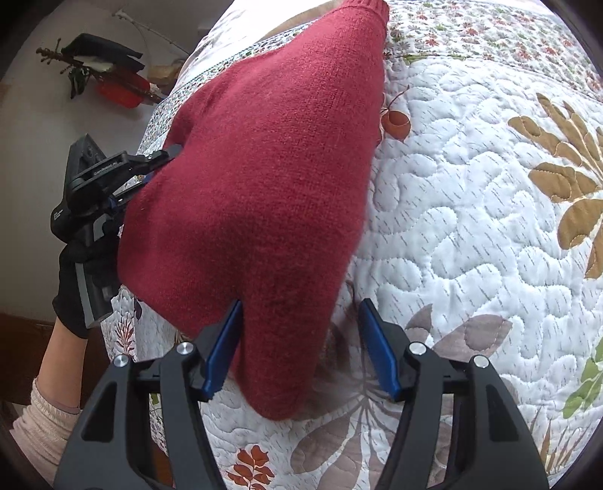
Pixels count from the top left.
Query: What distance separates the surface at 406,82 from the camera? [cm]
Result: Somewhere near 13.3 cm.
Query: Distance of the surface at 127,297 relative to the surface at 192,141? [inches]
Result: I get 12.4 in.
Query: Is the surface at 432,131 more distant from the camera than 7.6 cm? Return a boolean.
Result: true
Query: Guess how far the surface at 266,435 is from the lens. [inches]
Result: It's 5.3 in away.
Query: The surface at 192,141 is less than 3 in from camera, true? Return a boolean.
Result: false
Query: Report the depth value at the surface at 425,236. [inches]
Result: The depth is 4.3 in.
